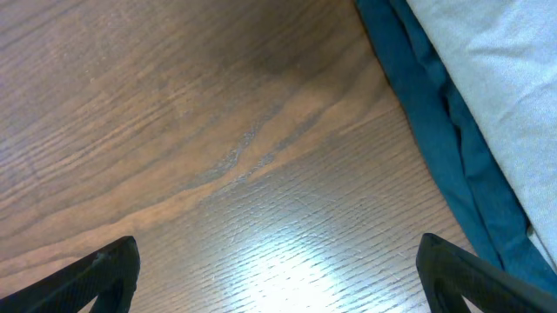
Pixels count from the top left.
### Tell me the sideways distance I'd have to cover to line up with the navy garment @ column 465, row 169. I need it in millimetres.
Right by 130 mm.

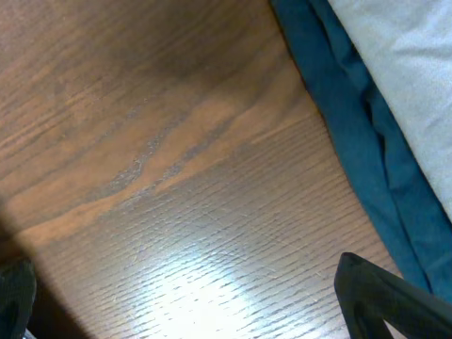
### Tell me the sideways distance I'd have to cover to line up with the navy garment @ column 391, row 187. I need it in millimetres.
Right by 131 mm.

